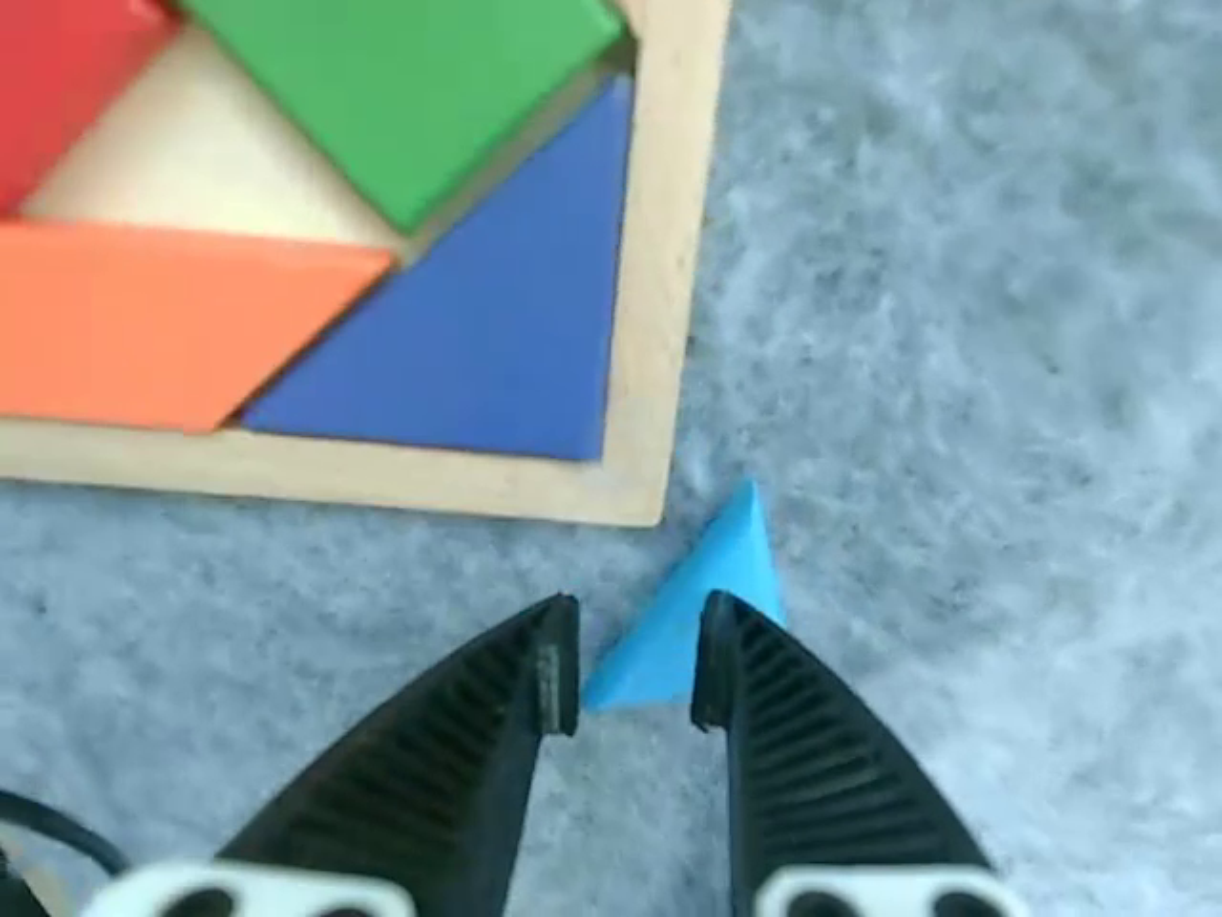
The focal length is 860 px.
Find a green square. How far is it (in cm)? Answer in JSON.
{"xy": [409, 90], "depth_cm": 9.6}
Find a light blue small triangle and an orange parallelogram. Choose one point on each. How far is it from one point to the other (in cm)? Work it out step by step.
Light blue small triangle: pixel (652, 663), depth ~ 12.9 cm
Orange parallelogram: pixel (134, 325), depth ~ 10.9 cm
Offset in the image plane ~ 8.1 cm
Depth offset = 12.9 - 10.9 = 2.0 cm
Total distance = sqrt(offset in the image plane**2 + depth offset**2) = sqrt(8.1**2 + 2.0**2) = 8.3 cm
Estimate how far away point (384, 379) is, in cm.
11.1
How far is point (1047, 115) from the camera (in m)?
0.104
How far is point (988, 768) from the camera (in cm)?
14.8
